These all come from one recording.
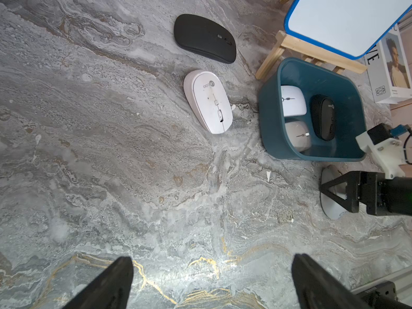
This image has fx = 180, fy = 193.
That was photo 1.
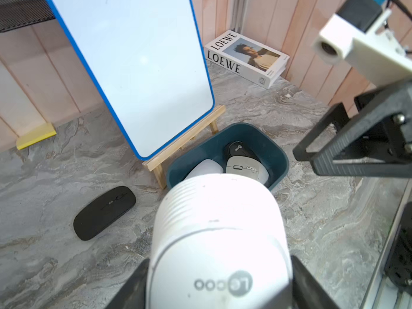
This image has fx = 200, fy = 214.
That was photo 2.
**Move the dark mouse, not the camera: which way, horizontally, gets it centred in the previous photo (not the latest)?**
Left

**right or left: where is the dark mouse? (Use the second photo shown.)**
Left

